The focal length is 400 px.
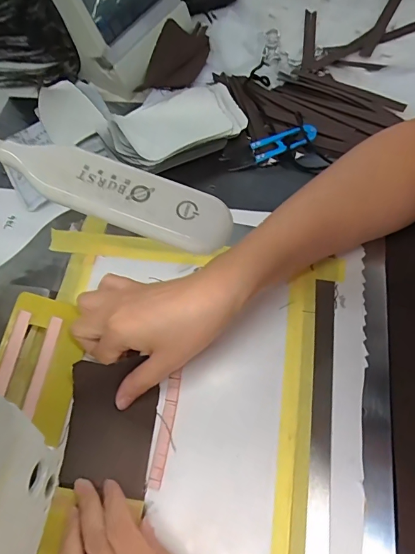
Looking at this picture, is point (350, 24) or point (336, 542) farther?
point (350, 24)

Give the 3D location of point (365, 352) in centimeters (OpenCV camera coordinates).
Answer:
(13.4, 6.4, 33.6)

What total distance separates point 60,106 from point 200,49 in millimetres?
201

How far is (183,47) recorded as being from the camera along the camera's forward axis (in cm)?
52.1

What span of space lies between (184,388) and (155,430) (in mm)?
40

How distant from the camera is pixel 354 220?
324 millimetres

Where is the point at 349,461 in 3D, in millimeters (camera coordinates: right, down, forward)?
(107, 138, 298)

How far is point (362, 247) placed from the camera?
0.371m

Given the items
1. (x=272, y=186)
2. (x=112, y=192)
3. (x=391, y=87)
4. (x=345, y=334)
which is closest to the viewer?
(x=112, y=192)

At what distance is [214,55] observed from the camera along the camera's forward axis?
49.6cm

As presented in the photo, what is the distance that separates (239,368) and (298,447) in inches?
2.97

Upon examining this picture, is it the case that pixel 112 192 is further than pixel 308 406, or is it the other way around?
pixel 308 406

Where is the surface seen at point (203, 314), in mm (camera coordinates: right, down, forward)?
(-3, 28, 297)

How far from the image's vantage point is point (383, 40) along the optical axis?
52.8 cm

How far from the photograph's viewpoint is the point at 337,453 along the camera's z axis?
0.301 metres

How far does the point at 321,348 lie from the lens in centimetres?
34.0

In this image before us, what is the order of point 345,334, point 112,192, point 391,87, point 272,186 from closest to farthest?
point 112,192 < point 345,334 < point 272,186 < point 391,87

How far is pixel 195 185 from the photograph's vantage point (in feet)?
1.382

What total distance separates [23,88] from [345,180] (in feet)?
1.479

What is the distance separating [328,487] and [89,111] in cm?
45.6

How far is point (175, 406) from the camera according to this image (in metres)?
0.328

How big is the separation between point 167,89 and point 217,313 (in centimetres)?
32.5
